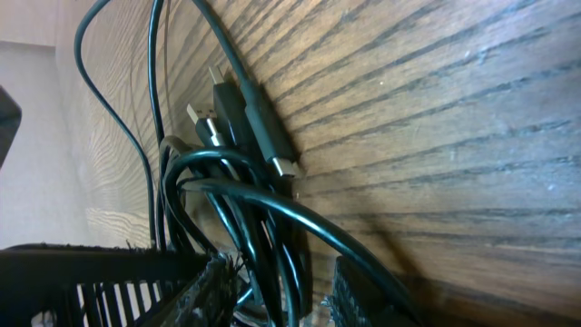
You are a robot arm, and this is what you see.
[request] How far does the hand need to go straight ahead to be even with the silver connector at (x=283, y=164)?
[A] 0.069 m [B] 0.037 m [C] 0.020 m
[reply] C
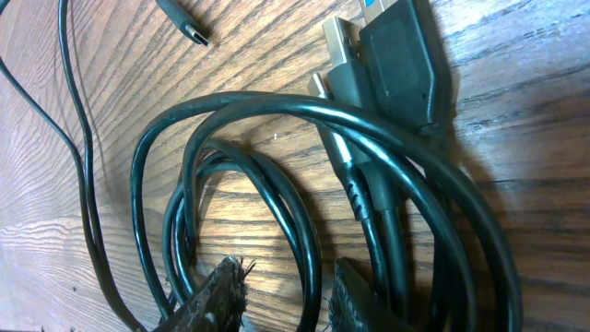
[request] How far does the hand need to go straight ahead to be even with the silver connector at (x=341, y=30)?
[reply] 0.016 m
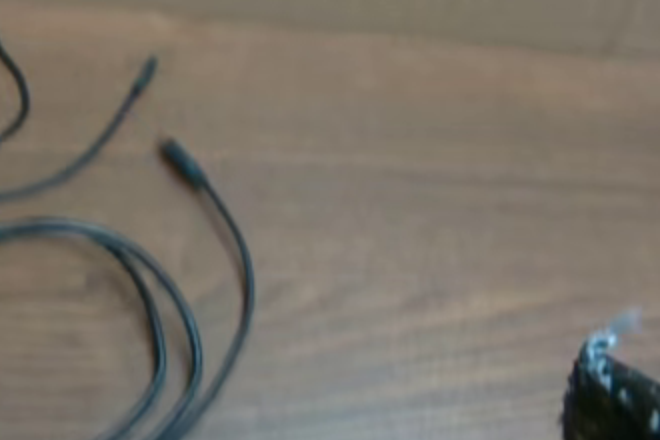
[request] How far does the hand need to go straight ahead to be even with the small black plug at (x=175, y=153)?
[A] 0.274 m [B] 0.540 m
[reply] A
